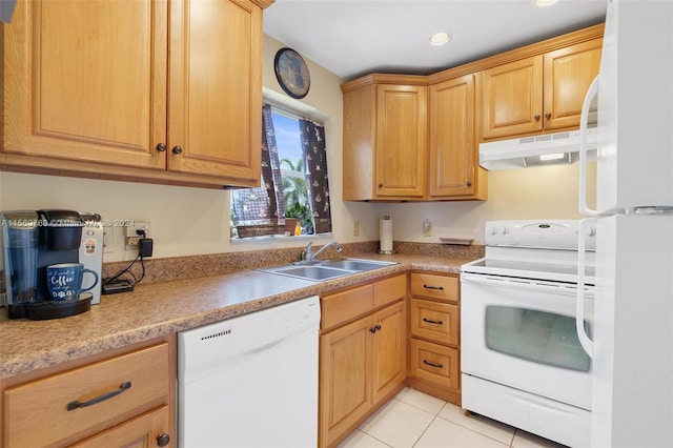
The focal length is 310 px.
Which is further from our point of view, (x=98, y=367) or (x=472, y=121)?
(x=472, y=121)

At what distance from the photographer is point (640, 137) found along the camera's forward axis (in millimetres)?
511

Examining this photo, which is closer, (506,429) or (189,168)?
(189,168)

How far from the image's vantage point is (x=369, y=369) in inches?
71.3

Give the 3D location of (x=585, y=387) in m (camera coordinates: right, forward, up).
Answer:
(1.25, 1.57, -0.82)

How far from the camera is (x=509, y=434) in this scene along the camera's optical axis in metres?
1.79

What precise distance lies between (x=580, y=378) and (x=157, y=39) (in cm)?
246

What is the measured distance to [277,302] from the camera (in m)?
1.24

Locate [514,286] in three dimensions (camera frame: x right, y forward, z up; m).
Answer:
(1.00, 1.75, -0.35)

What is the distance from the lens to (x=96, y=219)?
114 centimetres

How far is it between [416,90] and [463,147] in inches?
23.5

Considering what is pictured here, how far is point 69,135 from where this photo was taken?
989 millimetres

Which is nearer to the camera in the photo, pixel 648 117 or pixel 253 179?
pixel 648 117

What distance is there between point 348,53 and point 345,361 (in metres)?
2.06

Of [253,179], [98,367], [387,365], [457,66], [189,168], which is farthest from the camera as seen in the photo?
[457,66]

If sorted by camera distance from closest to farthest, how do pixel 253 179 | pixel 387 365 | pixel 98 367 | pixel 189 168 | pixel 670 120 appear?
pixel 670 120, pixel 98 367, pixel 189 168, pixel 253 179, pixel 387 365

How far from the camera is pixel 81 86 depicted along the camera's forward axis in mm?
1007

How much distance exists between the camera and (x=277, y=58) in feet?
6.82

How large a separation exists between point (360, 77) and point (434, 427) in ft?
8.50

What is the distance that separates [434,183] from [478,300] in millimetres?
977

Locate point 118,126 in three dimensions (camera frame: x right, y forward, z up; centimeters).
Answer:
(-77, 109, 34)

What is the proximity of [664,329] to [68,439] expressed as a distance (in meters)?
1.25

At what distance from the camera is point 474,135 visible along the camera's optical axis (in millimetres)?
2281
